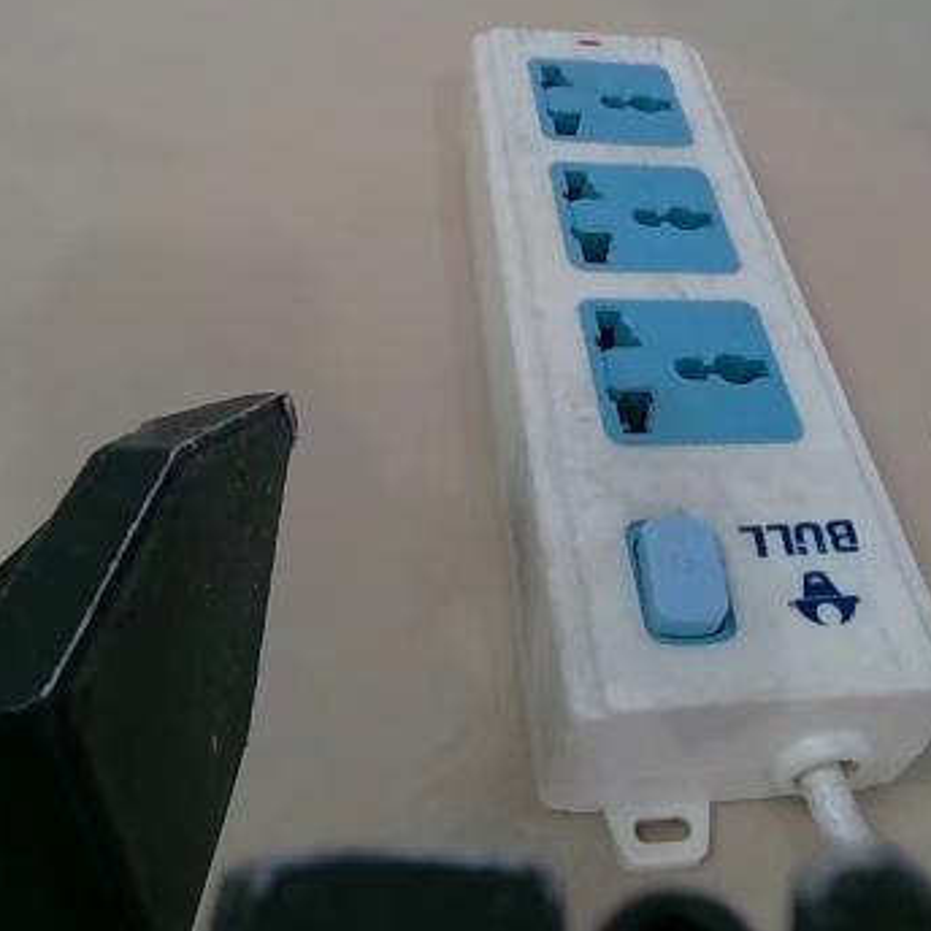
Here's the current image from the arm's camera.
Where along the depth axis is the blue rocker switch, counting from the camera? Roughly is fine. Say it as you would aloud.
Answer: Fifteen centimetres.
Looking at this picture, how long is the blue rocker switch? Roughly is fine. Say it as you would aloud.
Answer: Two centimetres.
